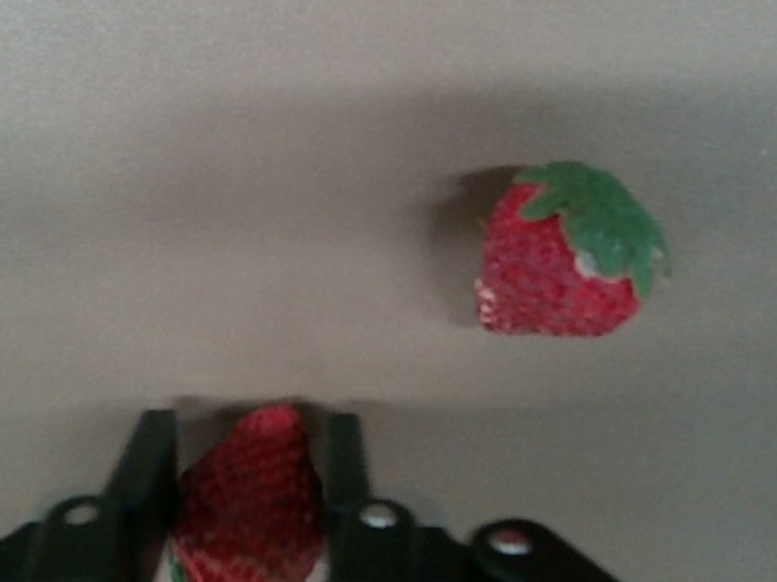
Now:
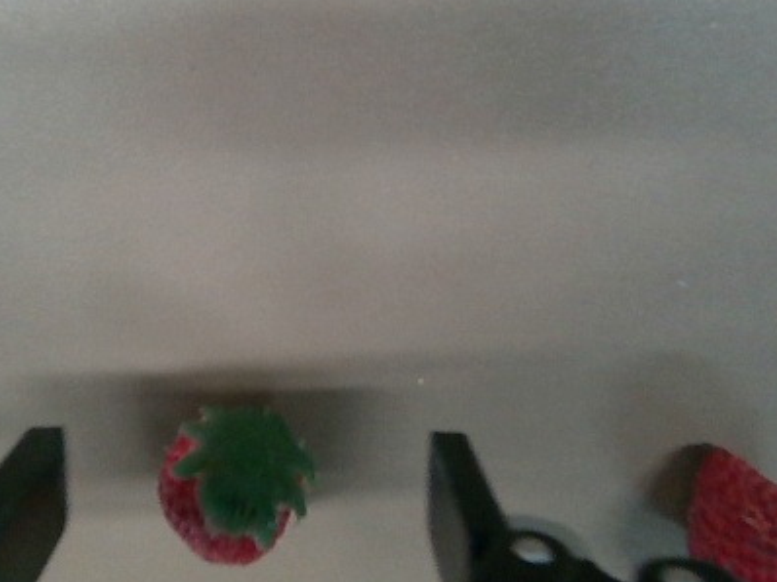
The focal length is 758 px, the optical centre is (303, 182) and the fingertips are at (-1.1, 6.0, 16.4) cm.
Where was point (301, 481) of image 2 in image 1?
[661, 235]
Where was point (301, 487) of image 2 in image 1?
[664, 240]
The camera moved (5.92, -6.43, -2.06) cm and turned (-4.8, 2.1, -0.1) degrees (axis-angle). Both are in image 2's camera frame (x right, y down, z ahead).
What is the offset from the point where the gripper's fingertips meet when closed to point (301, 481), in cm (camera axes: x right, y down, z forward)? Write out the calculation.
Same point in image 1: (661, 235)
Lens distortion: small
Without the rotation = (661, 235) rotated by (4.8, -2.1, 0.1) degrees = (627, 172)
Parallax in x = 627 - 301 = 326 px
Pixels from centre = 627 - 303 = 324 px
Depth = (focal length * move right - pixels from centre * move ahead) / parallax = (758 * 5.92 - 324 * (-2.06)) / 326 = (4487.36 - (-667.44)) / 326 = 5154.8 / 326 = 15.8 cm
Right of the camera = (x - centre x) * depth / focal length = (301 - 303) * 15.8 / 758 = 0.0 cm
Down from the camera = (y - centre y) * depth / focal length = (481 - 182) * 15.8 / 758 = 6.2 cm
Offset = (right, down, depth) - fingertips = (0.0, 6.2, 15.8) - (-1.1, 6.0, 16.4) = (1.1, 0.2, -0.6) cm
If I closed now, would that point be between the fingertips? yes
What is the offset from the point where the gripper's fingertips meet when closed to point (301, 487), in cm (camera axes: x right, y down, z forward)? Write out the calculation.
Same point in image 1: (664, 240)
Lens distortion: small
Without the rotation = (664, 240) rotated by (4.8, -2.1, 0.1) degrees = (629, 177)
Parallax in x = 629 - 301 = 328 px
Pixels from centre = 629 - 303 = 326 px
Depth = (focal length * move right - pixels from centre * move ahead) / parallax = (758 * 5.92 - 326 * (-2.06)) / 328 = (4487.36 - (-671.56)) / 328 = 5158.92 / 328 = 15.7 cm
Right of the camera = (x - centre x) * depth / focal length = (301 - 303) * 15.7 / 758 = 0.0 cm
Down from the camera = (y - centre y) * depth / focal length = (487 - 182) * 15.7 / 758 = 6.3 cm
Offset = (right, down, depth) - fingertips = (0.0, 6.3, 15.7) - (-1.1, 6.0, 16.4) = (1.1, 0.3, -0.7) cm
If I closed now, would that point be between the fingertips? yes
